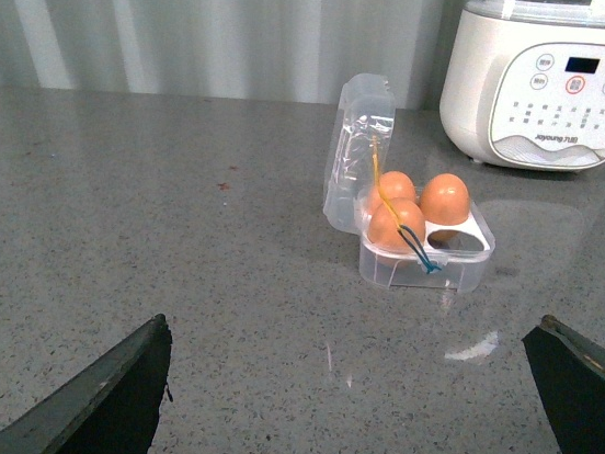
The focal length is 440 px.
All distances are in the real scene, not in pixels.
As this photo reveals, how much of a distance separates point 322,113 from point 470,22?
0.889 feet

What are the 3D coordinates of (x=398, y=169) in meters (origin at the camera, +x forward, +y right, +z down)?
(0.526, 0.115, -0.069)

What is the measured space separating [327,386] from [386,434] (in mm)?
42

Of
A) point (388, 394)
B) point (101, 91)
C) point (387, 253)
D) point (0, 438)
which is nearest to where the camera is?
point (0, 438)

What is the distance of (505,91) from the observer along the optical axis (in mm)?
463

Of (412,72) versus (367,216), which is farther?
(412,72)

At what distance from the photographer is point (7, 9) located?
0.718 m

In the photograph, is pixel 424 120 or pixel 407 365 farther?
pixel 424 120

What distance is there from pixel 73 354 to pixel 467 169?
1.505ft

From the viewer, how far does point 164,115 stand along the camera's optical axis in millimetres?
671

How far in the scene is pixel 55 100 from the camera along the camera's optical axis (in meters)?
0.717

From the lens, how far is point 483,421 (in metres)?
0.232

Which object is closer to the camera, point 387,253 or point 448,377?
point 448,377

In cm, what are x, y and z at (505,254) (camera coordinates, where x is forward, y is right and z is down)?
(37.4, 17.6, 2.4)

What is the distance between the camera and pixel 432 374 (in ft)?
0.848

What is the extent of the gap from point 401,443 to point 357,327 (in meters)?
0.085

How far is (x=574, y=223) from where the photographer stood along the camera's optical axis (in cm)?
42.8

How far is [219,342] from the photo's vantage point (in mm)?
276

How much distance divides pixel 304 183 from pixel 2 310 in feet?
0.966

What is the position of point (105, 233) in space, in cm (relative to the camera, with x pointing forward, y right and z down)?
(38.0, -17.0, 0.5)

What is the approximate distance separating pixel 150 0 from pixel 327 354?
0.663 meters

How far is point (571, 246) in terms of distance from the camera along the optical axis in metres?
0.391

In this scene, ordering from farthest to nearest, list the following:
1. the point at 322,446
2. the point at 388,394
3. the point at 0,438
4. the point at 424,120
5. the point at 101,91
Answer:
the point at 101,91 > the point at 424,120 > the point at 388,394 > the point at 322,446 > the point at 0,438
